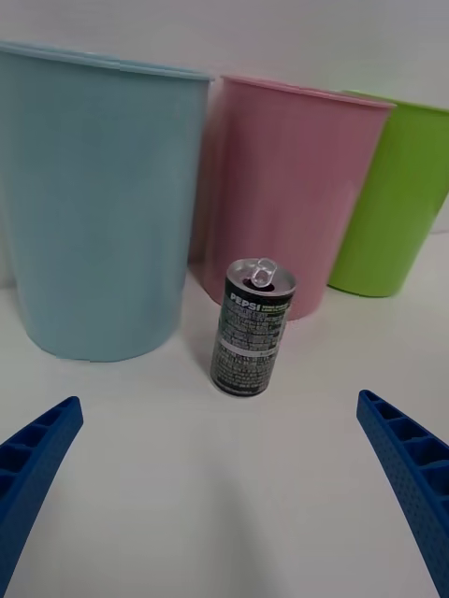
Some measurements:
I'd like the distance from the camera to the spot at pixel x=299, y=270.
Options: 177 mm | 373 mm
373 mm
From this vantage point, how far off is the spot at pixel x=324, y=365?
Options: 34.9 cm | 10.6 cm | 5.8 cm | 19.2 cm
34.9 cm
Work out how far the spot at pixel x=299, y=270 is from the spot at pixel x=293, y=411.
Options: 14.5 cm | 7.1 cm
14.5 cm
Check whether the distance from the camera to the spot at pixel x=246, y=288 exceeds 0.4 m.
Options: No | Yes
No
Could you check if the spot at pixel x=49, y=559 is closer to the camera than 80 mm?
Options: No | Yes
No
